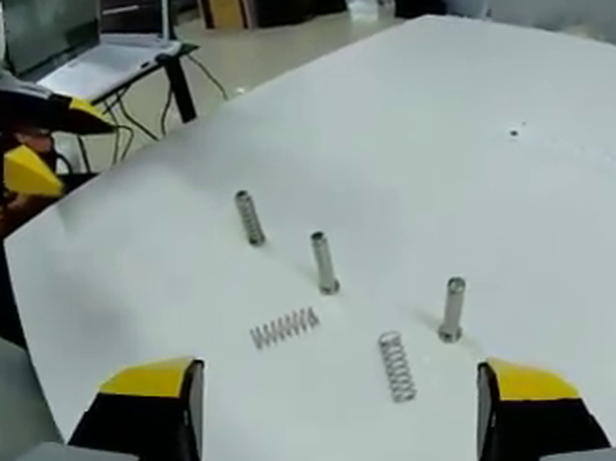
Judging by eye, the bare pin @ (x=451, y=307) is 9.9 inches from the camera.
The spring @ (x=393, y=364) lies at a distance from the bare pin @ (x=451, y=307) of about 2.2 inches.
The z-distance from the camera to the surface at (x=185, y=216) is 17.9 inches.
The actual distance between the surface at (x=328, y=328) and the surface at (x=52, y=50) is close to 248.8 inches.
Straight-line distance, the surface at (x=533, y=2) to the surface at (x=185, y=216): 45.9 inches.
The range from the camera to the spring @ (x=393, y=364) is 10.5 inches.
Of the surface at (x=52, y=50) and the surface at (x=71, y=65), the one nearer the lens is the surface at (x=71, y=65).
